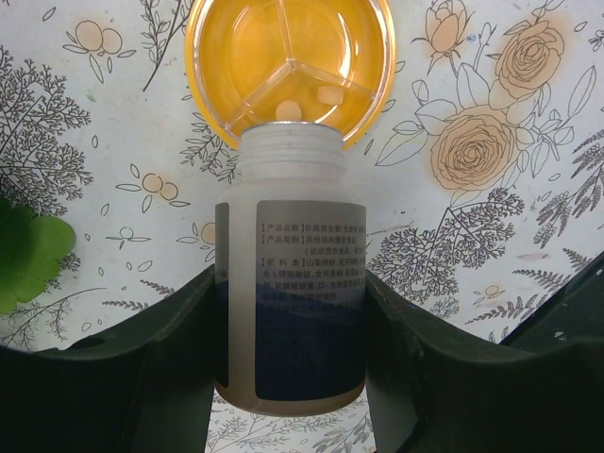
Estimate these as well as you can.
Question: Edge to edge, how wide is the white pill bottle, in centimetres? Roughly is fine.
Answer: roughly 5 cm

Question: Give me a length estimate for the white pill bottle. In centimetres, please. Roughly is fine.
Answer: roughly 8 cm

